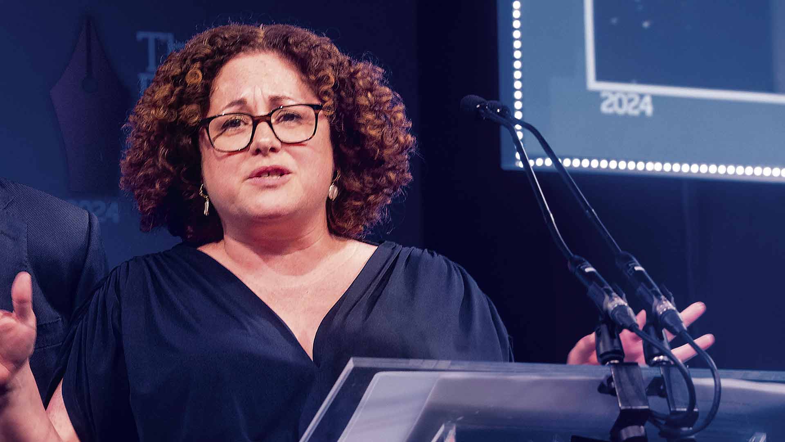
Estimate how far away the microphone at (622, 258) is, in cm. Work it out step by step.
Opposite edges: (482, 97), (665, 330)
Actual size across the view: about 30.7 cm
Size in the image = sqrt((665 - 482)^2 + (330 - 97)^2) = 296 px
Focal length: about 3290 px
Depth = focal length * actual size / size in the image = 3290 * 30.7 / 296 = 341.2 cm
